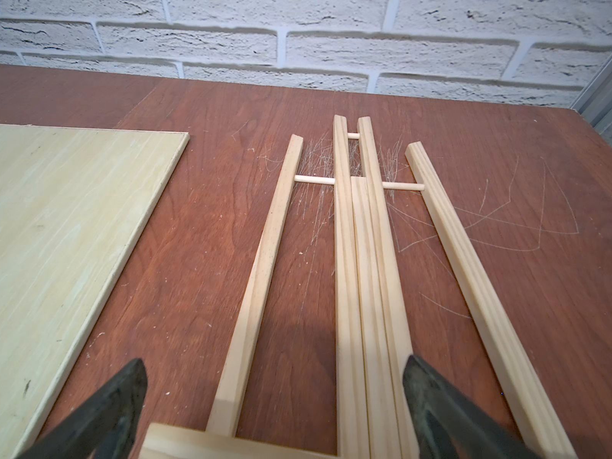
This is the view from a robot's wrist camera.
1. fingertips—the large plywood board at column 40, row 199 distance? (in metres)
0.287 m
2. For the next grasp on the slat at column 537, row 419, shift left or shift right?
Right
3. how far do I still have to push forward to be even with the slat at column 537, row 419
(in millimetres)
16 mm
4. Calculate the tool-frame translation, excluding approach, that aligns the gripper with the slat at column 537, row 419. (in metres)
Right 0.134 m, then down 0.055 m
